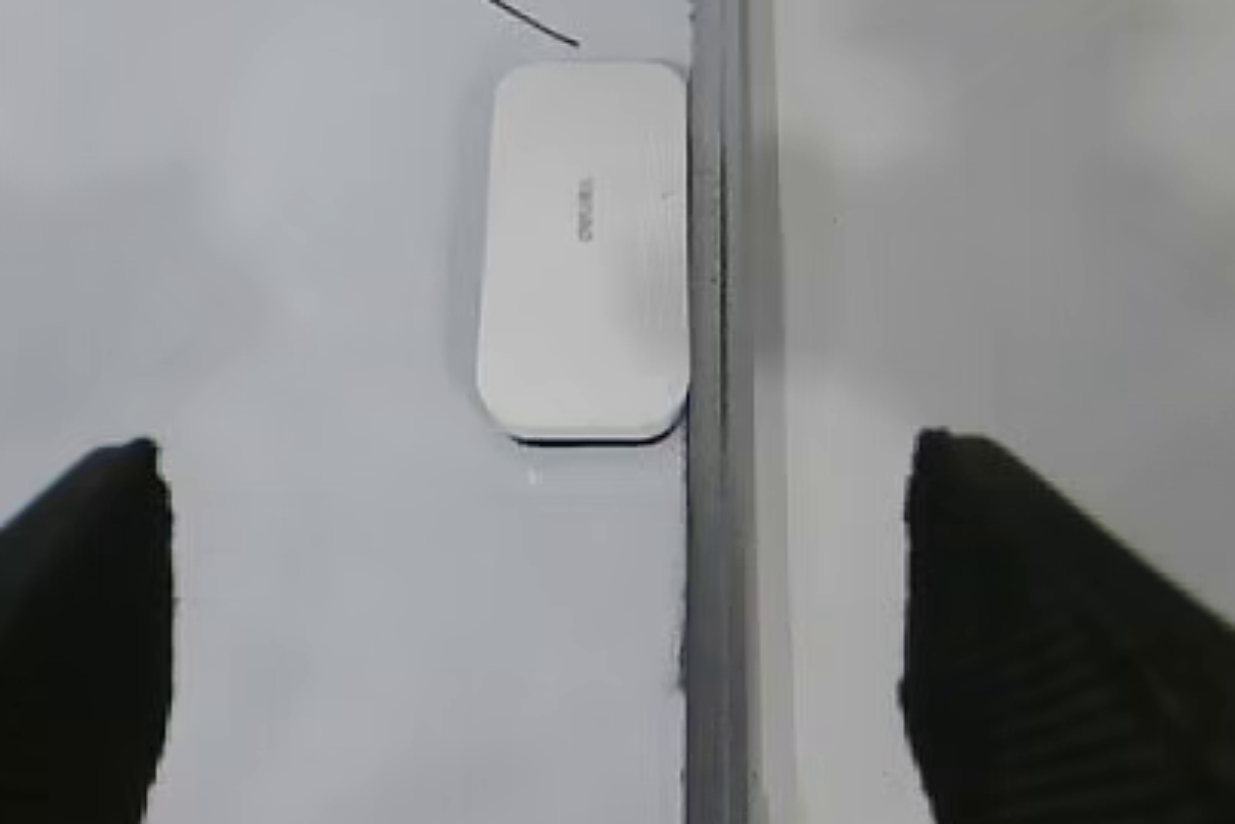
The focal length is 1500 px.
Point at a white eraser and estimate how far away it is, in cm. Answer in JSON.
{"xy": [583, 310], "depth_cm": 43.9}
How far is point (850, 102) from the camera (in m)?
0.517
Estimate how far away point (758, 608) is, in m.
0.422
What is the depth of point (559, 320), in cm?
43.9
